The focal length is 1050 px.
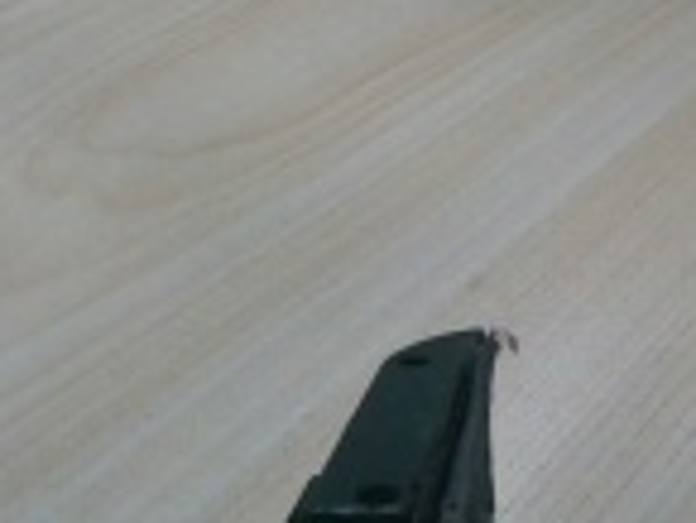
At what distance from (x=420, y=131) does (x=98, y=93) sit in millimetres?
59

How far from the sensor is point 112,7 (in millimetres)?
229

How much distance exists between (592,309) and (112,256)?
0.08 meters

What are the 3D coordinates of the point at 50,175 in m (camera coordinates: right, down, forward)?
(-0.049, -0.014, 0.198)

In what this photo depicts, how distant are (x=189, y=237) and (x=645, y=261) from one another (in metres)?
0.08

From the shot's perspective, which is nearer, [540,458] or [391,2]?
[540,458]

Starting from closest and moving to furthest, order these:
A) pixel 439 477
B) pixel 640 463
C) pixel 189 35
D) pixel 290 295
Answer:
1. pixel 439 477
2. pixel 640 463
3. pixel 290 295
4. pixel 189 35

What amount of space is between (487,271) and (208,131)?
59 millimetres

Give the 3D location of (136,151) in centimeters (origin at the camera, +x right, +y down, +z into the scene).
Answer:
(-3.6, -1.9, 20.2)

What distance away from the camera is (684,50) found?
22.3cm

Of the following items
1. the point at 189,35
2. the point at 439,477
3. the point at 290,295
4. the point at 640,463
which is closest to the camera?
the point at 439,477

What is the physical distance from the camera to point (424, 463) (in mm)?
80

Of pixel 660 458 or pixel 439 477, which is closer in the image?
pixel 439 477

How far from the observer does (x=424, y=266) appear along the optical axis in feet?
0.60

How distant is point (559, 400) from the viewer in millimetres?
164

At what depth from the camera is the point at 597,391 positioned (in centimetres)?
16.5

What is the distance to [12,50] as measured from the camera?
0.22 meters

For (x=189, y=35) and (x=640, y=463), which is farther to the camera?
(x=189, y=35)

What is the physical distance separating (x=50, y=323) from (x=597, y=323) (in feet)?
0.28

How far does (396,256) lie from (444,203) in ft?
0.05

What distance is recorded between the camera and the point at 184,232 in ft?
0.62

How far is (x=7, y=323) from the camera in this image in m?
0.18

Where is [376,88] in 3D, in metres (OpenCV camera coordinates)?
(0.007, -0.034, 0.214)
